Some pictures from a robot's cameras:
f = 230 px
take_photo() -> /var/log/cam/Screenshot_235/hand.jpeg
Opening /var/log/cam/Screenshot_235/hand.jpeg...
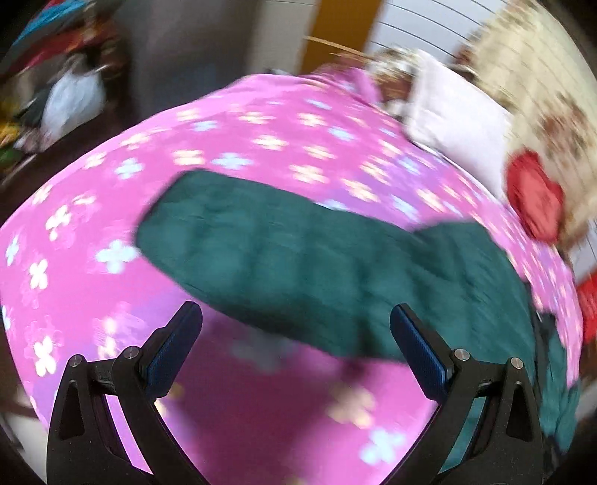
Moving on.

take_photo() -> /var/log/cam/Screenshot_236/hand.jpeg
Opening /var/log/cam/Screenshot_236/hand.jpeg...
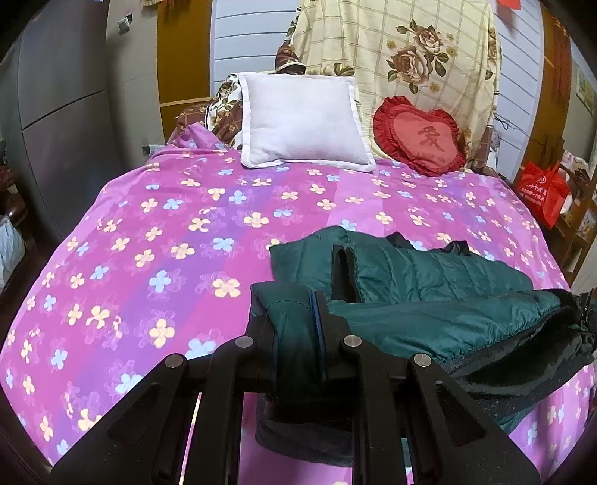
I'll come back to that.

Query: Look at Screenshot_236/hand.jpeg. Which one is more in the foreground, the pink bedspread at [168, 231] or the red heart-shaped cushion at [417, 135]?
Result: pink bedspread
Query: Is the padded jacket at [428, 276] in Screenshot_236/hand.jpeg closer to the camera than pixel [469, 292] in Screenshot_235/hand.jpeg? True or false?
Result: False.
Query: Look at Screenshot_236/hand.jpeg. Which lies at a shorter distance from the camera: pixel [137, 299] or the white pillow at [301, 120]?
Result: pixel [137, 299]
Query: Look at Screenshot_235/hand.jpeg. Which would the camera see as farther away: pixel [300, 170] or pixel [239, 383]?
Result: pixel [300, 170]
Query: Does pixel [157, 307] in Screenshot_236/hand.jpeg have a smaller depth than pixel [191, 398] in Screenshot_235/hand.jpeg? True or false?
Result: False.
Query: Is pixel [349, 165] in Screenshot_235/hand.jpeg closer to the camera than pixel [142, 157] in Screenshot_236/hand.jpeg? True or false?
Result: True.
